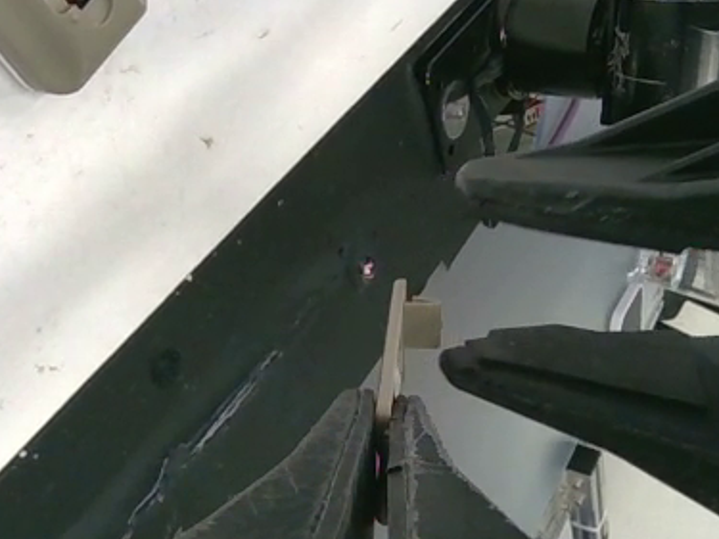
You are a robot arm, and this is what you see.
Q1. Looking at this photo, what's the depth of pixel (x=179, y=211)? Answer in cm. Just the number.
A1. 31.1

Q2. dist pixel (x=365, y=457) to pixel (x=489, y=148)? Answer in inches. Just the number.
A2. 16.1

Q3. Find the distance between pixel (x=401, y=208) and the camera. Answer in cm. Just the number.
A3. 44.2

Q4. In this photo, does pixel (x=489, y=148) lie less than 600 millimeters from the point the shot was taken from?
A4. Yes.

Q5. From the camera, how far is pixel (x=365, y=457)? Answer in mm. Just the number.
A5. 115

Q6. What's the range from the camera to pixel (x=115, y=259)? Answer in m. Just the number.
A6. 0.291

